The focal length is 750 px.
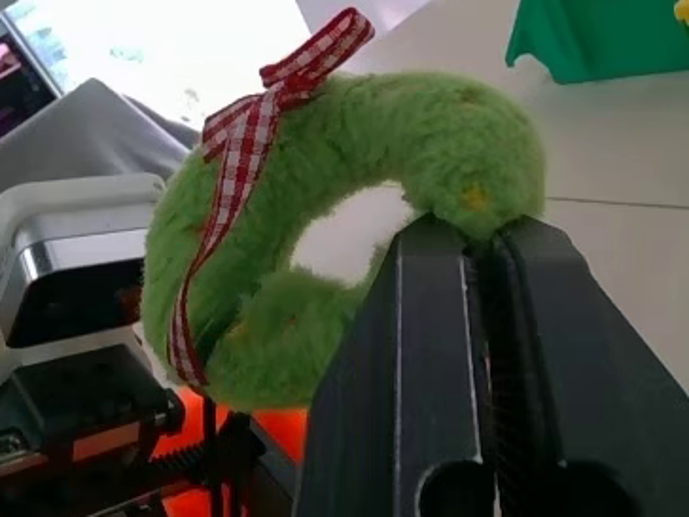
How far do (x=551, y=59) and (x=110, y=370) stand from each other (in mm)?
387

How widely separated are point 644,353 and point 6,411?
0.19 m

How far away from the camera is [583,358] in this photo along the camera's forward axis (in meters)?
0.07

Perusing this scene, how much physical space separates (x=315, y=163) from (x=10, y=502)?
0.15m

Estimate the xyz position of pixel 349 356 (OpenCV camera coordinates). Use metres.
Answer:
(0.001, 0.009, 0.071)

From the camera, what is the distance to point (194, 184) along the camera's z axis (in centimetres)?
11.1

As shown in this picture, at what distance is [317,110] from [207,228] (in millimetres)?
23

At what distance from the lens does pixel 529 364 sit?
0.07 meters

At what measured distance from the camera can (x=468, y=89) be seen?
97 mm

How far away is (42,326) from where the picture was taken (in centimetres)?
20.2

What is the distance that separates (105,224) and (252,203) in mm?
99

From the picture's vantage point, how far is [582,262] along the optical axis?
0.08 m

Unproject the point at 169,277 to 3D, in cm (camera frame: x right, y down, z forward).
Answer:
(-2.5, 0.2, 11.2)

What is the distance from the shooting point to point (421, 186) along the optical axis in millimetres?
95

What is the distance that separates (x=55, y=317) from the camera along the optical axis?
0.654 ft

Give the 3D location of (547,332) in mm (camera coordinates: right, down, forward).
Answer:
(19, 7, 68)

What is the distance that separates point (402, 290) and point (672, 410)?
28 mm

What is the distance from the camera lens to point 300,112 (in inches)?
4.21
